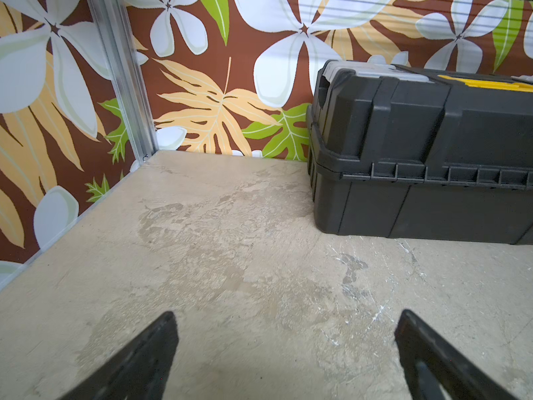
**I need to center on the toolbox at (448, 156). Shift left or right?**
right

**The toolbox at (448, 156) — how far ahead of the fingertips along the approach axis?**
16.8 cm

